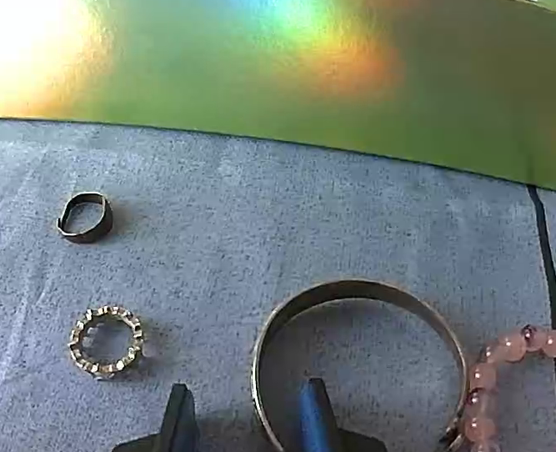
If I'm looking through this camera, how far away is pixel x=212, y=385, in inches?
5.2 in
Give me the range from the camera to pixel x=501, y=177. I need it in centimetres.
18.1 cm
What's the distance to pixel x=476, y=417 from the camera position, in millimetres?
122 mm
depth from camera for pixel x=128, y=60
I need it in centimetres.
17.5 cm
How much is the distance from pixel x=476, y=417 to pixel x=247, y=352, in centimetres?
6.5 cm
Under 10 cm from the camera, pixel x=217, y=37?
no
